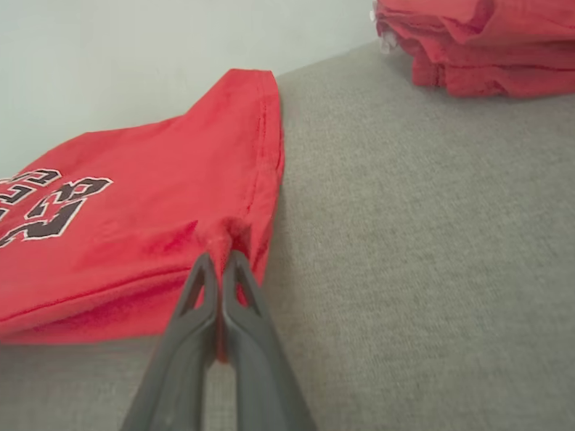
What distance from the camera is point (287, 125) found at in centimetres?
30.1

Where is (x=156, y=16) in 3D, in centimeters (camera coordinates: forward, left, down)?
(50.2, 18.2, -27.7)

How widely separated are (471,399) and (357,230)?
93mm

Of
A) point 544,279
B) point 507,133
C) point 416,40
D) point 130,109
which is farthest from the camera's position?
point 130,109

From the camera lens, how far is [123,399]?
15.8cm

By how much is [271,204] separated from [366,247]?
5.9 cm

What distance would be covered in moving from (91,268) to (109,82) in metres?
0.456

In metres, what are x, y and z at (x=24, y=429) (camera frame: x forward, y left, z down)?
(0.158, 0.137, 0.112)

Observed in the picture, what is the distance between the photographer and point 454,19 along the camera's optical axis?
22.5 centimetres

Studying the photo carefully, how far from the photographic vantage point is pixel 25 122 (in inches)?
22.46

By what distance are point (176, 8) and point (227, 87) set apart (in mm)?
231

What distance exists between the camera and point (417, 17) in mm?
256

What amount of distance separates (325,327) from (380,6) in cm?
25.7

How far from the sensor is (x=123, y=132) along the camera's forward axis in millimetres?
376

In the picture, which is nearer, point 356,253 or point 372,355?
point 372,355

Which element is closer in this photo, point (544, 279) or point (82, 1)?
point (544, 279)

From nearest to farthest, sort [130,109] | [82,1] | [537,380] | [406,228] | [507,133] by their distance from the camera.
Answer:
1. [537,380]
2. [406,228]
3. [507,133]
4. [82,1]
5. [130,109]

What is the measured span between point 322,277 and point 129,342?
4.36 inches

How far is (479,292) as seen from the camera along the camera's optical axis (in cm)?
16.0

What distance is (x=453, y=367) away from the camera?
0.141 metres

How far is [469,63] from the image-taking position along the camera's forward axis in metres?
0.231

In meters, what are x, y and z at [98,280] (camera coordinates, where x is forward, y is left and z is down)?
(0.174, 0.099, 0.034)
